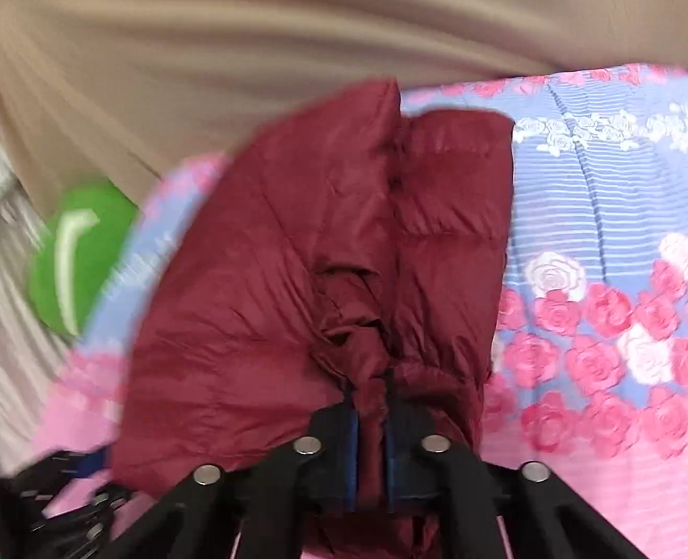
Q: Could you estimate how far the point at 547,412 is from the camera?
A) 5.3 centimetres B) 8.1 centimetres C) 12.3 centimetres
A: C
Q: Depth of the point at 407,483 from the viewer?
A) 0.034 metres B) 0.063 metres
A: B
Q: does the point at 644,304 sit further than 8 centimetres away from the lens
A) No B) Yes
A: B
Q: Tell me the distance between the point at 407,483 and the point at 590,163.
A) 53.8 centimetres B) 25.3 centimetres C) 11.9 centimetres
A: B
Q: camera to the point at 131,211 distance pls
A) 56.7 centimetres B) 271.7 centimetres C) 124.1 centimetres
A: A
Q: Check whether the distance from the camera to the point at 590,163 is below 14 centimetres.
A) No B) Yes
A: A
